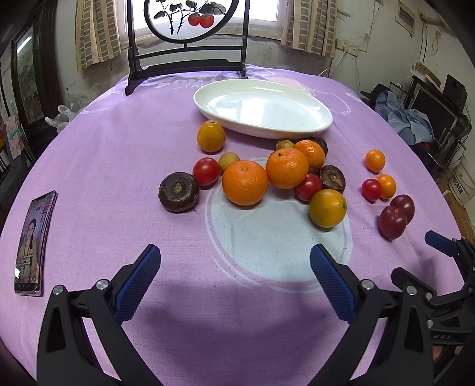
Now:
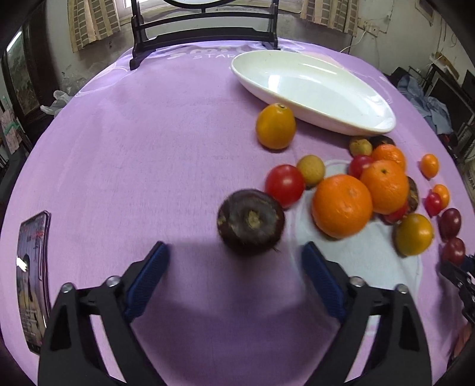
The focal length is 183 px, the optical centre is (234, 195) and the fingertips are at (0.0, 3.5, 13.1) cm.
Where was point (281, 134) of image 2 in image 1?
[211, 140]
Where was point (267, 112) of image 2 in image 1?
[202, 127]
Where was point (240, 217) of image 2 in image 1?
[171, 186]
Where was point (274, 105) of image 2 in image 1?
[207, 122]
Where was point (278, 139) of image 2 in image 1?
[210, 144]
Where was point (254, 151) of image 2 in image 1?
[196, 155]
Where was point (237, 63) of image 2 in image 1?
[200, 93]
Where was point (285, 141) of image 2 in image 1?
[216, 146]
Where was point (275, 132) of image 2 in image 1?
[206, 139]
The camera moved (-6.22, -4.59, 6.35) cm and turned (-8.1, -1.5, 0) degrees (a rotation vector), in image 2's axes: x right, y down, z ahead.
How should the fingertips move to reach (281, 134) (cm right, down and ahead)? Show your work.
Same point in image 1: (211, 140)
Lens distortion: too large to triangulate
Depth ≈ 14.3 cm
Right of the camera ≈ 3.9 cm
Down from the camera ≈ -5.1 cm
Offset = (right, down, depth) - fingertips = (3.9, -5.1, 14.3) - (0.0, 3.5, 13.1) = (3.9, -8.6, 1.2) cm
Would the fingertips close on that exact spot? no
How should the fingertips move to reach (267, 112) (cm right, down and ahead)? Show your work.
Same point in image 1: (202, 127)
Lens distortion: too large to triangulate
Depth ≈ 13.8 cm
Right of the camera ≈ 2.7 cm
Down from the camera ≈ -6.8 cm
Offset = (right, down, depth) - fingertips = (2.7, -6.8, 13.8) - (0.0, 3.5, 13.1) = (2.7, -10.3, 0.7) cm
Would the fingertips close on that exact spot? no
